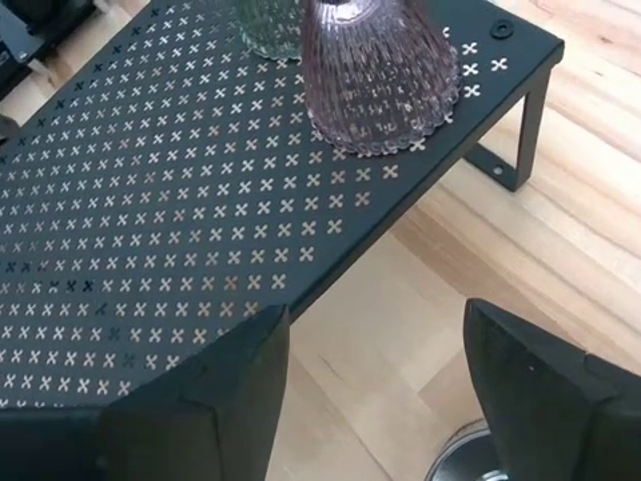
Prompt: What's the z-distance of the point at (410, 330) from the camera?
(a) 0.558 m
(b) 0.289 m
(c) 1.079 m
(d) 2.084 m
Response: b

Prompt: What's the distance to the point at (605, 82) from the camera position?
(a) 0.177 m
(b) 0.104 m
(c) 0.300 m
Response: c

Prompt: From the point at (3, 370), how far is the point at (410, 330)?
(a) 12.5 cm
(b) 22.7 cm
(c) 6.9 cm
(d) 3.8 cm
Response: b

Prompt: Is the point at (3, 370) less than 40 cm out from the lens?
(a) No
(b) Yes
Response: b

